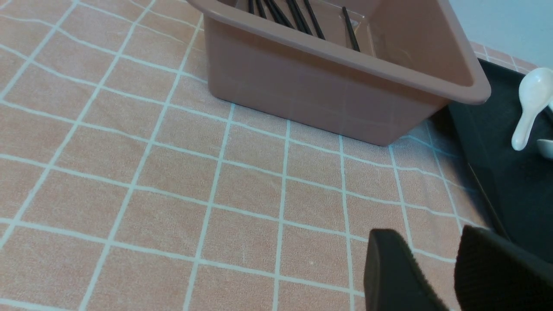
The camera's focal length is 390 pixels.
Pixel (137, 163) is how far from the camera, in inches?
The depth is 9.9 inches.

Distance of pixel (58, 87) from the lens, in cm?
Depth: 27.2 centimeters.

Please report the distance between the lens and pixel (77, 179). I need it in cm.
Around 23.1 centimeters.

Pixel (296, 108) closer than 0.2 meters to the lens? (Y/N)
N.

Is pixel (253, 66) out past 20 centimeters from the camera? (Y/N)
Y.

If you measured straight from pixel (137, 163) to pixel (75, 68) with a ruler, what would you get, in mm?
Best guess: 96 millimeters.

